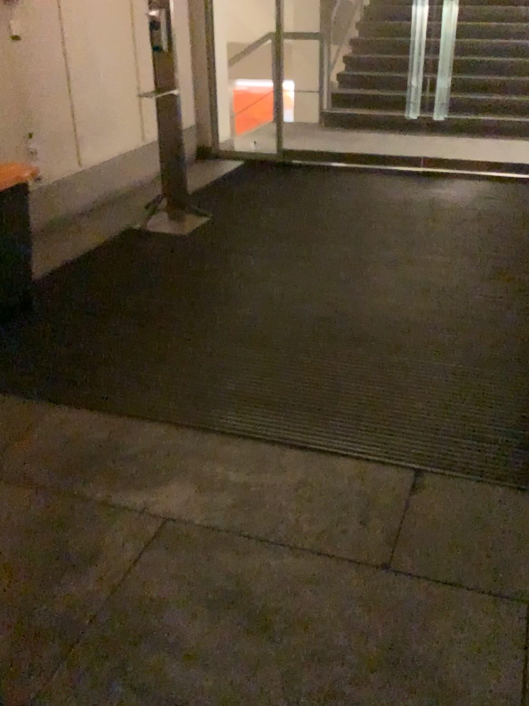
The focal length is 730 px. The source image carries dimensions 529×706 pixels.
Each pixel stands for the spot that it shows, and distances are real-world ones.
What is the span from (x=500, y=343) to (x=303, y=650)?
190 centimetres

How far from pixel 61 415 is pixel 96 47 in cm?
327

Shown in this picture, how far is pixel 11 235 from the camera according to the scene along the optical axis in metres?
3.27

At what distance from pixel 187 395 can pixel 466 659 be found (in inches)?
59.0

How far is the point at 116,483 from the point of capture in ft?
7.72

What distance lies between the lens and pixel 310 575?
1.97 m

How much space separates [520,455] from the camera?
2445 mm

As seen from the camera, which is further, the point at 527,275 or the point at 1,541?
the point at 527,275

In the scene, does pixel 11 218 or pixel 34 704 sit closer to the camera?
pixel 34 704

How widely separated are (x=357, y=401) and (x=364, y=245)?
186cm

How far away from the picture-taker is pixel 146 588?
6.34 ft

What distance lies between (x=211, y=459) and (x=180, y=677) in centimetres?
87

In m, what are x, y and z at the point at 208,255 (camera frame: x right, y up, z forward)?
(-0.33, 0.57, 4.31)

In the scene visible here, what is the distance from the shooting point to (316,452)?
8.17ft

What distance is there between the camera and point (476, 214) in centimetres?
495

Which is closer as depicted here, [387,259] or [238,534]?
[238,534]

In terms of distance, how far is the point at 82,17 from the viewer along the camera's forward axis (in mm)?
4820

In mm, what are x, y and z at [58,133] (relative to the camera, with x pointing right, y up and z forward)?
(-1339, 1430, 4778)

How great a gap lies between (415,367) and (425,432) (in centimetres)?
50

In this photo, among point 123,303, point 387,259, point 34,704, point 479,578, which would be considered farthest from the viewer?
point 387,259

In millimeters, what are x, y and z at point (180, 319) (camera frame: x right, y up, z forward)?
(-402, 158, 3517)

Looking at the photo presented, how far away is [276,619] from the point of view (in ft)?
6.01

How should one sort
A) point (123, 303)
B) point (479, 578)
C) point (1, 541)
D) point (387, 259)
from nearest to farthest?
point (479, 578) → point (1, 541) → point (123, 303) → point (387, 259)
